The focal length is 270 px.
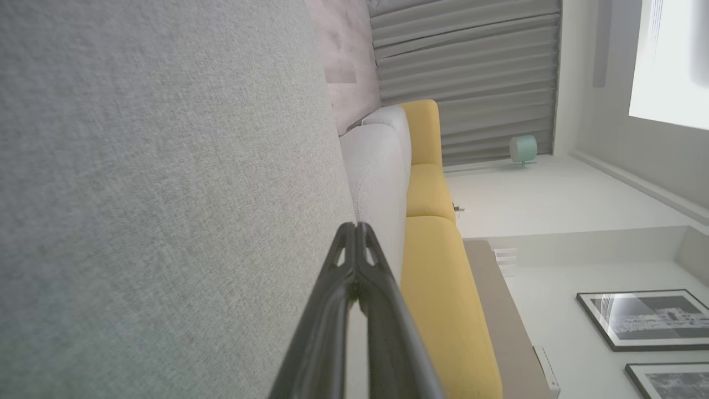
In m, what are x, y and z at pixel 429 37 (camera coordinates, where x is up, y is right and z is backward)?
(1.991, 0.866, -3.047)

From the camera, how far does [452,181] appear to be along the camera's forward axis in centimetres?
306.6

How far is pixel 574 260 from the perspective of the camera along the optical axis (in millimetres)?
1855

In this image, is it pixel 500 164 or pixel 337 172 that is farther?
pixel 500 164

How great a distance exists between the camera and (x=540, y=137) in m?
3.275

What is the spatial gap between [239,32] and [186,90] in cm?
7.8

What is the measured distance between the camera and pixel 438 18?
2947mm

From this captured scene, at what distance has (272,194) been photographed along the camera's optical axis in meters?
0.198

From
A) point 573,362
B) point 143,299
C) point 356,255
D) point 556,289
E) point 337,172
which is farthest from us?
point 556,289

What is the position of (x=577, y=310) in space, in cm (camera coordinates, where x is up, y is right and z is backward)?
(-58.9, 131.9, -154.1)

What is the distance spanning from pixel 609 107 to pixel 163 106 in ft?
12.316

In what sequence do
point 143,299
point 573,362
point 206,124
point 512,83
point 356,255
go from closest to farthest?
point 356,255, point 143,299, point 206,124, point 573,362, point 512,83

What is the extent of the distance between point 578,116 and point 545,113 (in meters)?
0.346

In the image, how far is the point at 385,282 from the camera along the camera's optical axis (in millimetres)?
73

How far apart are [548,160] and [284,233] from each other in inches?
150.28

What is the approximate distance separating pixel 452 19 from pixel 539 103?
1410 mm

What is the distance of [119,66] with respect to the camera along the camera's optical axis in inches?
4.18

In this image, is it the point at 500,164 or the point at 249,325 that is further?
the point at 500,164

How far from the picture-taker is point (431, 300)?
3.451 feet

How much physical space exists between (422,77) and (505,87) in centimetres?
97.3

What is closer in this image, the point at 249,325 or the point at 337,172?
the point at 249,325

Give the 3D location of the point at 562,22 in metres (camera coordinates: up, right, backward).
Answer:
(1.983, 2.190, -2.700)

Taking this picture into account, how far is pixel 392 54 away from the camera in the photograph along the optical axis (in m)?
3.195
